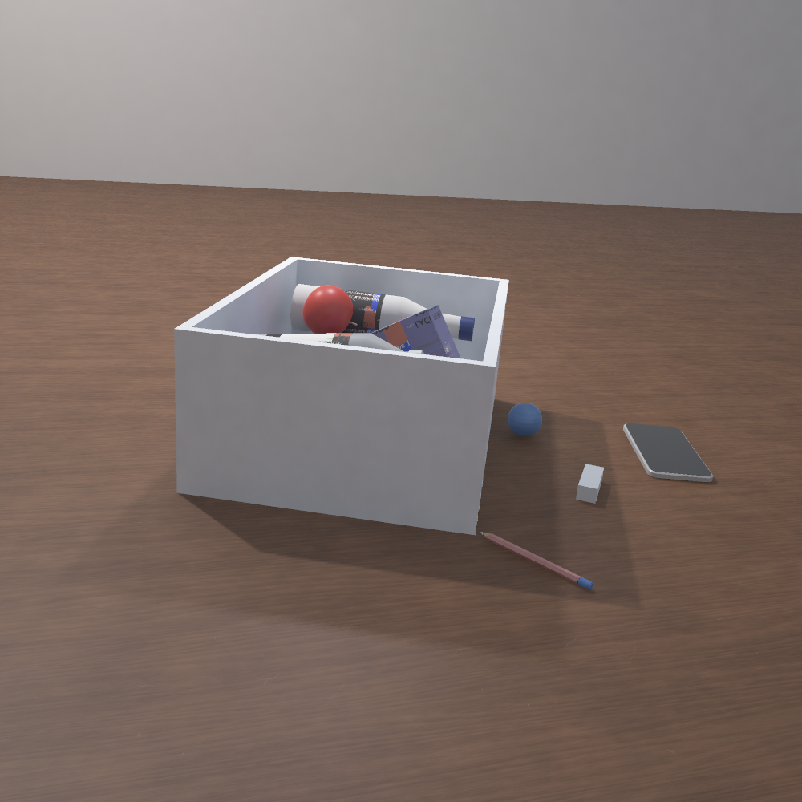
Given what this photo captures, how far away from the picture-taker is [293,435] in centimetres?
79.5

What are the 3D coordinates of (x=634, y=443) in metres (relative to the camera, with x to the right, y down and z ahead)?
(0.290, 0.053, 1.035)

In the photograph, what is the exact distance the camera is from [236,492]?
82.5 centimetres

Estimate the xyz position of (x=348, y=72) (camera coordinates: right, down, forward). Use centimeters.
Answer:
(-20.6, -128.8, 327.2)

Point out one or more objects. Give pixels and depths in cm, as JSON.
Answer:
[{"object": "pencil", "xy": [539, 560], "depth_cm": 75.4}, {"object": "block", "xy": [589, 484], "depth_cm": 89.0}]

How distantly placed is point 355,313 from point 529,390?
314 millimetres

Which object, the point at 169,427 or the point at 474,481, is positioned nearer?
the point at 474,481

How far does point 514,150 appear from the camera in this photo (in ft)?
11.703

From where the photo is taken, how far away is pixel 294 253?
6.828 feet

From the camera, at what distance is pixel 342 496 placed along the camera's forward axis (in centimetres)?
80.9

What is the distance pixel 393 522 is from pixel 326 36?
284.8 cm

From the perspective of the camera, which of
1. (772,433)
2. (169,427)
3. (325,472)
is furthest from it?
(772,433)

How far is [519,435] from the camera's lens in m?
1.041

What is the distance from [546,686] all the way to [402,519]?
0.818ft

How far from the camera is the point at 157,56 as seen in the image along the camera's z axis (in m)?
3.070

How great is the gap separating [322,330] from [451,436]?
11.57 inches

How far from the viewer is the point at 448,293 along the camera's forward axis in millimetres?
1122

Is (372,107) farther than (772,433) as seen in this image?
Yes
